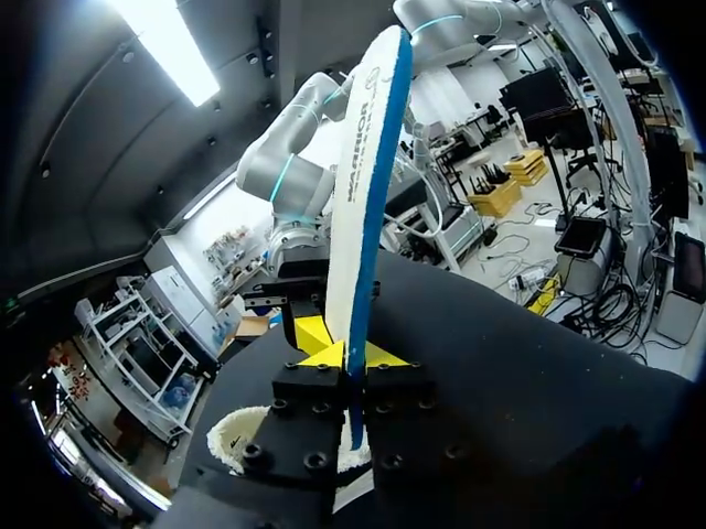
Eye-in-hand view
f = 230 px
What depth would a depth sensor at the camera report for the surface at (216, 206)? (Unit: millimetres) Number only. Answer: 4253
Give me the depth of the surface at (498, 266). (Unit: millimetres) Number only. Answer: 1387
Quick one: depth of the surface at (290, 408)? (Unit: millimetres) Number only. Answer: 65
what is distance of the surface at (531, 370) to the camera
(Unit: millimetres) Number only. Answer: 143
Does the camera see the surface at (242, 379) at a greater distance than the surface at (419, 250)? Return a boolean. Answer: false
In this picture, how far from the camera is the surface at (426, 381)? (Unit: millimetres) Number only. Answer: 72
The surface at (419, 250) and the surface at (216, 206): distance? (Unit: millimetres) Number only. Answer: 4294
